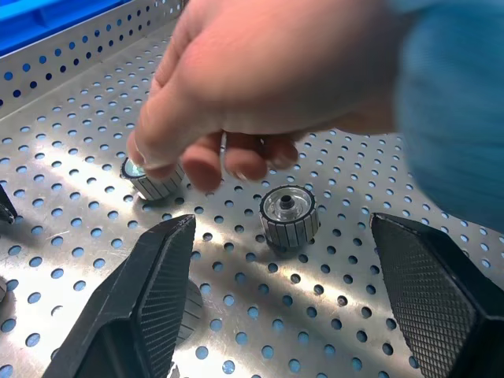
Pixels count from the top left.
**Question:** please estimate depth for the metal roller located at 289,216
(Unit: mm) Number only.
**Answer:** 194

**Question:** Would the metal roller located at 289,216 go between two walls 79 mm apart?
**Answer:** Yes

